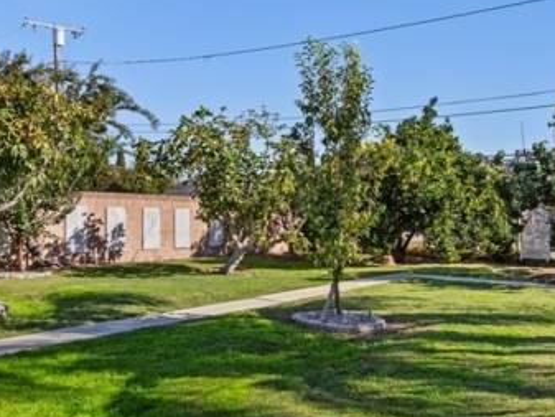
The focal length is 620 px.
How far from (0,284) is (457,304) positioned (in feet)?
30.7

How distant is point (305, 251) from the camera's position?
971cm

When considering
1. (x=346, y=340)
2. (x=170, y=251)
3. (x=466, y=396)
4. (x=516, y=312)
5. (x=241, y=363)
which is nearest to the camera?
(x=466, y=396)

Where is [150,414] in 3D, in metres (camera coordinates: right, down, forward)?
(-0.97, 1.60, 4.88)

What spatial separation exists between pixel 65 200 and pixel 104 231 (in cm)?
316

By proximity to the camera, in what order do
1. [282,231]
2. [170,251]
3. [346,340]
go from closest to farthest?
[346,340] → [282,231] → [170,251]

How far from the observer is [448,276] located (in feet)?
52.3

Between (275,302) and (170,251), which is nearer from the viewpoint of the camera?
(275,302)

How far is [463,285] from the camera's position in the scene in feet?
45.1

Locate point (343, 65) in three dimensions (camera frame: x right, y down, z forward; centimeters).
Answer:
(96, -204, 893)

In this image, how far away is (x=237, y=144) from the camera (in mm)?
16302

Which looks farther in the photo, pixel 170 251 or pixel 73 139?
pixel 170 251

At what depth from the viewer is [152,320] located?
9.31 metres

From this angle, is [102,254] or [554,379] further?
[102,254]

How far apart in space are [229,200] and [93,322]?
7283 millimetres

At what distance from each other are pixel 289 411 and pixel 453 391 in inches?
60.4

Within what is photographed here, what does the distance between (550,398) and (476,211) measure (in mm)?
15461

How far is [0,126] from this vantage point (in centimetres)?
878

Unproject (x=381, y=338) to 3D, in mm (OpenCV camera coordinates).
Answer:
(1346, 1671, 7925)

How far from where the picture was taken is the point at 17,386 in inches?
226

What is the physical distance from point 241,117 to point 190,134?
1.40 meters

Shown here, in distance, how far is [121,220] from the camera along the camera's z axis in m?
20.2

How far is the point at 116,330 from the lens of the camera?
8.50 m
